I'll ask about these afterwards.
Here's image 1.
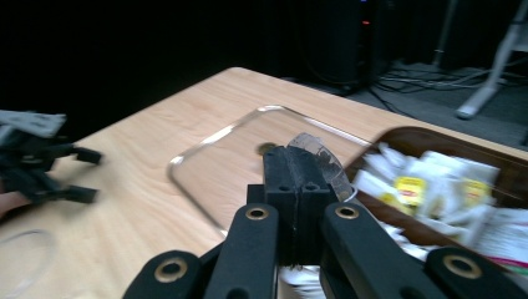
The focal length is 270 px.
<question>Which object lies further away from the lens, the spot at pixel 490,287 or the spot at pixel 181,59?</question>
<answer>Looking at the spot at pixel 490,287 and the spot at pixel 181,59, the one further back is the spot at pixel 181,59.</answer>
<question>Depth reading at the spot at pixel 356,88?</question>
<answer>The range from the camera to the spot at pixel 356,88 is 1.76 m.</answer>
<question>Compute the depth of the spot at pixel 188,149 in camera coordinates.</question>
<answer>The spot at pixel 188,149 lies at roughly 0.46 m from the camera.</answer>
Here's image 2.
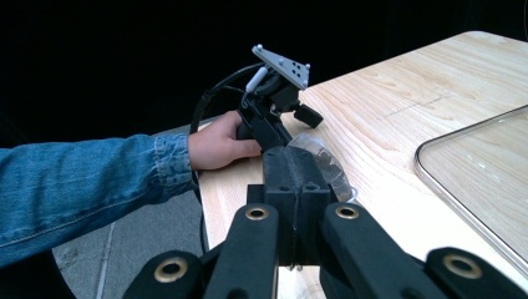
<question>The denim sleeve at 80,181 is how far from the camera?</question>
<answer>The denim sleeve at 80,181 lies at roughly 0.31 m from the camera.</answer>
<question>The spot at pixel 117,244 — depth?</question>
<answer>The camera's distance to the spot at pixel 117,244 comes out to 1.13 m.</answer>
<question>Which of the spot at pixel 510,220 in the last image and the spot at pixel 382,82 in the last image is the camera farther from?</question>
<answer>Between the spot at pixel 510,220 in the last image and the spot at pixel 382,82 in the last image, the object deeper in the scene is the spot at pixel 382,82 in the last image.</answer>
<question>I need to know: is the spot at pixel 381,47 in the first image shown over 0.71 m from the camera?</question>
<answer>Yes.</answer>
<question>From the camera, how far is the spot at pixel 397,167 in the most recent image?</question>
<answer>Seen from the camera, the spot at pixel 397,167 in the most recent image lies at a depth of 0.32 m.</answer>
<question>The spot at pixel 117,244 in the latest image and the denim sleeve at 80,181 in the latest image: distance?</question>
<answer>Going straight from the spot at pixel 117,244 in the latest image to the denim sleeve at 80,181 in the latest image covers 0.98 m.</answer>
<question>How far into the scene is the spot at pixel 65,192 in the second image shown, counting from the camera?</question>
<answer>The spot at pixel 65,192 in the second image shown appears at a camera distance of 0.30 m.</answer>
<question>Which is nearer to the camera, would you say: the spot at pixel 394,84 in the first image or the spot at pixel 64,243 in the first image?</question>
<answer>Of the spot at pixel 394,84 in the first image and the spot at pixel 64,243 in the first image, the shallower in depth is the spot at pixel 64,243 in the first image.</answer>
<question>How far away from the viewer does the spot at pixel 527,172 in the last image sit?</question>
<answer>From the look of it, the spot at pixel 527,172 in the last image is 0.28 m from the camera.</answer>
